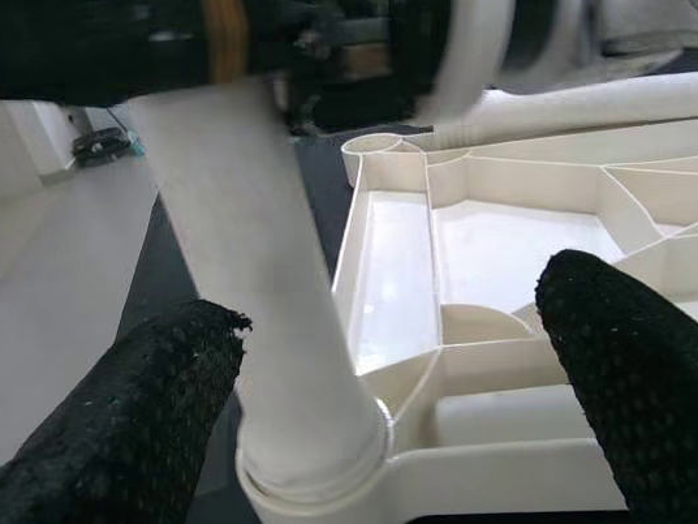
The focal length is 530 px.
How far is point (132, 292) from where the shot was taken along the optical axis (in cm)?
40.2

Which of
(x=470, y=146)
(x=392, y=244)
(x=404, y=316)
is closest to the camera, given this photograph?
(x=404, y=316)

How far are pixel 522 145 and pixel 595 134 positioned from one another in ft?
0.19

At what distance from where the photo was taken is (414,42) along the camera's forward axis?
0.376 feet

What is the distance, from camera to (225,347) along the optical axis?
0.10 meters

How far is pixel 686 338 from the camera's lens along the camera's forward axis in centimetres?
6.8

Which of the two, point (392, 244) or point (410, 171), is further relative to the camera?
point (410, 171)

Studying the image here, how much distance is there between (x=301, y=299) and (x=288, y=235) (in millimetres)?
20

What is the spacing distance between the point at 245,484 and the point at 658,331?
159 millimetres

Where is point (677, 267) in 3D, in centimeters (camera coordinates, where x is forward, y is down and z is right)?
(27.0, 0.3, 16.9)

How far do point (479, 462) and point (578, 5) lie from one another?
0.15 metres

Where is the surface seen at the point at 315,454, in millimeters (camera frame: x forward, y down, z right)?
(176, 64, -11)

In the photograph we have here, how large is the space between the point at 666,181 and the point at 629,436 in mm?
334

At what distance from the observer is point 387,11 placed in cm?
10.9

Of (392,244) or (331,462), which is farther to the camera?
(392,244)

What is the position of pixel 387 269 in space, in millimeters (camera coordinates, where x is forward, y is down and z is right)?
(352, 5, 25)

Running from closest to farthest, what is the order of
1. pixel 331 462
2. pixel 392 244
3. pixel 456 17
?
pixel 456 17, pixel 331 462, pixel 392 244

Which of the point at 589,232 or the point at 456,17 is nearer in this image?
the point at 456,17

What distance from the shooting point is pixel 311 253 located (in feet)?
0.52

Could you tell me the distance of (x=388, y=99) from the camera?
0.13 meters

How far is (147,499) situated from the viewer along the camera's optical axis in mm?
65

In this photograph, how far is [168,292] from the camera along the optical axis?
388 millimetres

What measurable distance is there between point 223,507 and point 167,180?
0.505 ft
